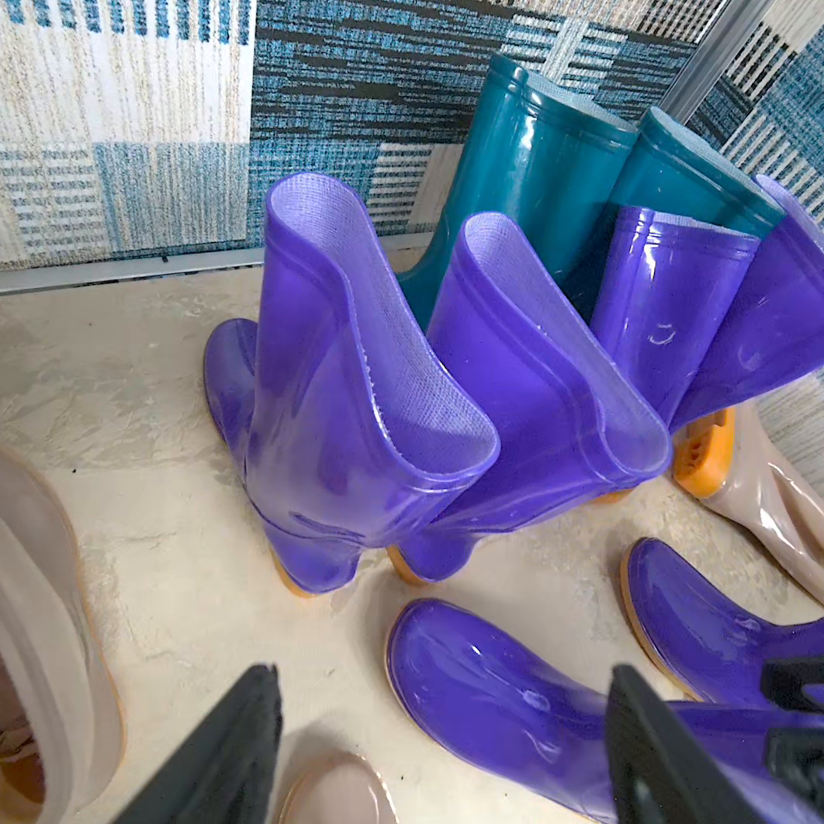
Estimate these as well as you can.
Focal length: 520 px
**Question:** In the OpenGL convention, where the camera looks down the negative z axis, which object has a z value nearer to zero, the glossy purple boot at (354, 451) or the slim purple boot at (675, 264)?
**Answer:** the glossy purple boot

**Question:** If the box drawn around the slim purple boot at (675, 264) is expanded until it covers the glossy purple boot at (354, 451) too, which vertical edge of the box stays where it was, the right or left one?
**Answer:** right

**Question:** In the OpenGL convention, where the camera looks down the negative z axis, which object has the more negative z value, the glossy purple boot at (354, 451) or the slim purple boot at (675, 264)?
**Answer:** the slim purple boot

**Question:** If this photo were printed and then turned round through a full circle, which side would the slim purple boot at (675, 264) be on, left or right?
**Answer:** right

